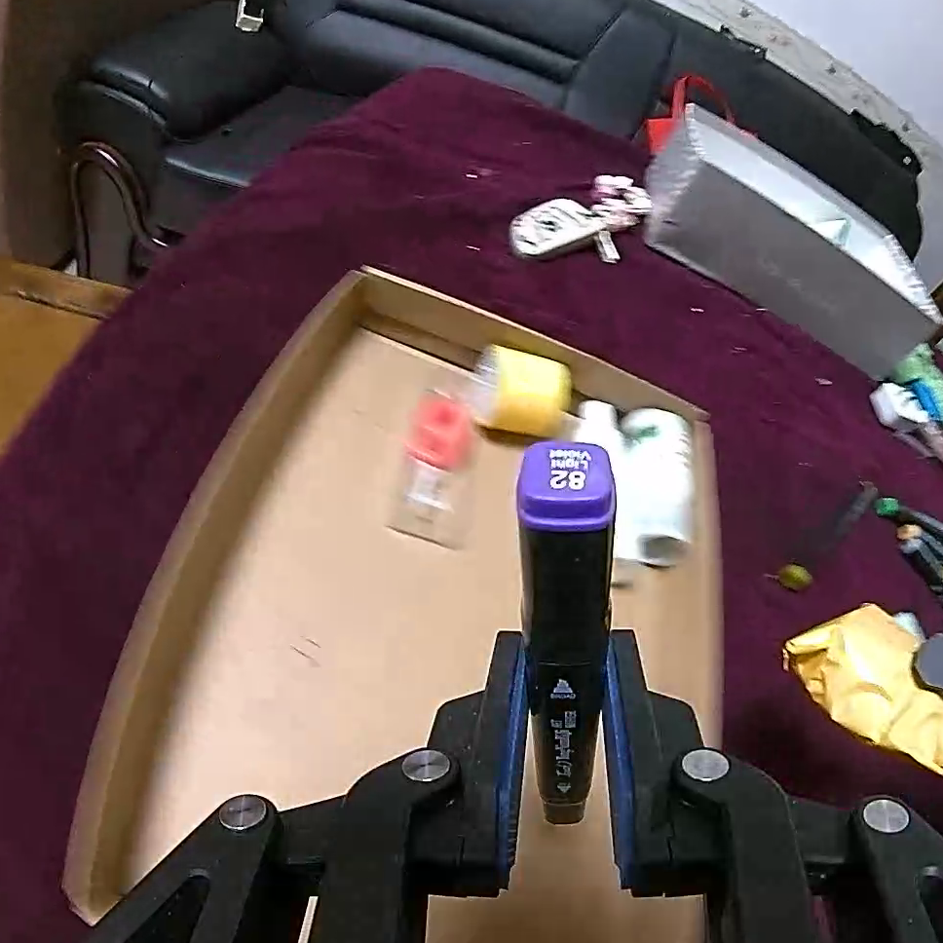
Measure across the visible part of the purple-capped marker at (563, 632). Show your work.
True size ≈ 1.3 cm
Endpoints: (524, 632), (610, 632)
Size in pixels = 610 - 524 = 86 px
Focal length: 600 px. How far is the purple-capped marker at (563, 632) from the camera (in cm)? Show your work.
Depth = focal length × true size / size in pixels = 600 × 1.3 / 86 = 9.1 cm
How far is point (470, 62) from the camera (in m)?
1.081
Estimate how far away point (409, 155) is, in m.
0.396
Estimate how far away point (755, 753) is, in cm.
27.0
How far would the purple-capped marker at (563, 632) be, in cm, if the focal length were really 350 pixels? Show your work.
Depth = focal length × true size / size in pixels = 350 × 1.3 / 86 = 5.3 cm
